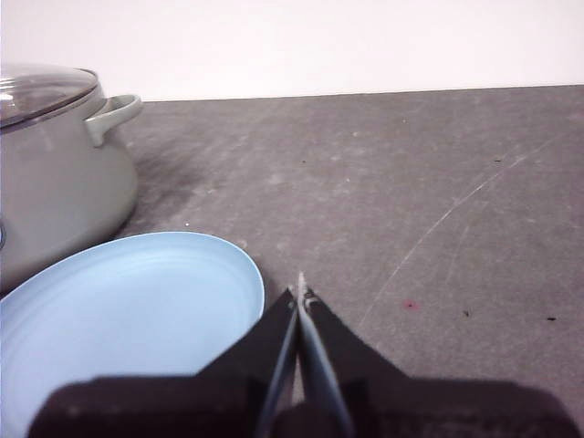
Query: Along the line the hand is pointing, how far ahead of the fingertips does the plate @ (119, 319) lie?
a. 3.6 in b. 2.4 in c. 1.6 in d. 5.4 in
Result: d. 5.4 in
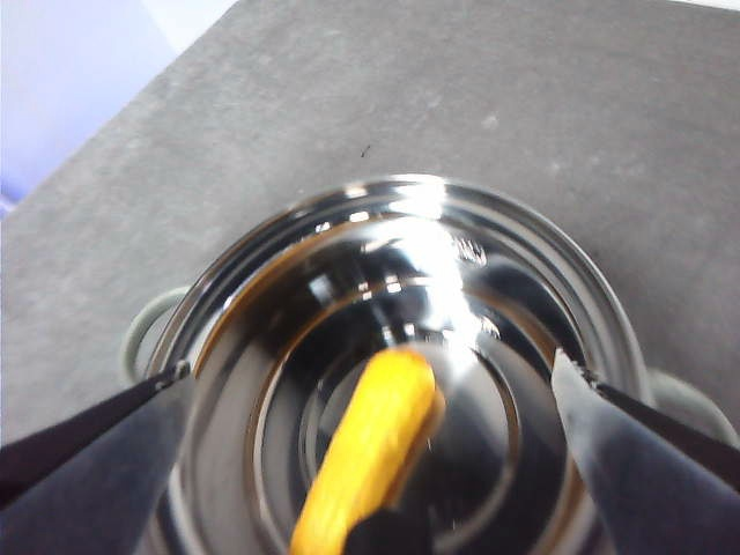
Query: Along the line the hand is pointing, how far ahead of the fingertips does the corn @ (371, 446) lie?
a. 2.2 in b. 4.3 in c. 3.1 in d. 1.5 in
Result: b. 4.3 in
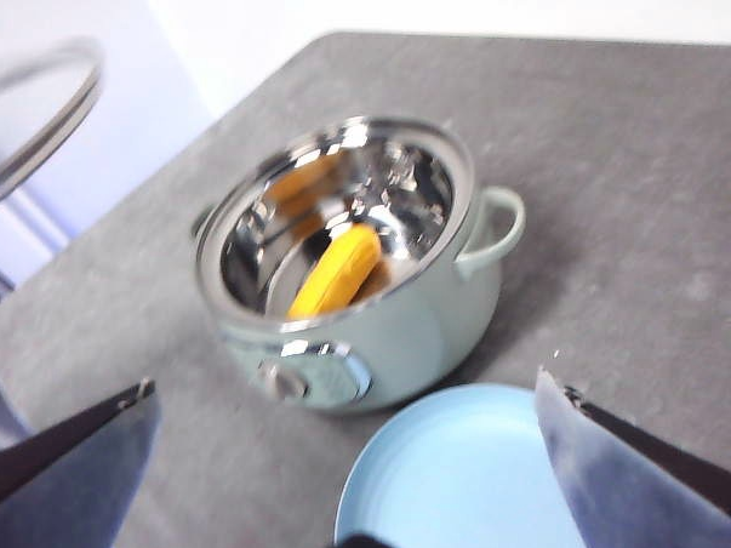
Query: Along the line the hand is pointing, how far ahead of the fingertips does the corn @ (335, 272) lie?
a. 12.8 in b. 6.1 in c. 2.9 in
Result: a. 12.8 in
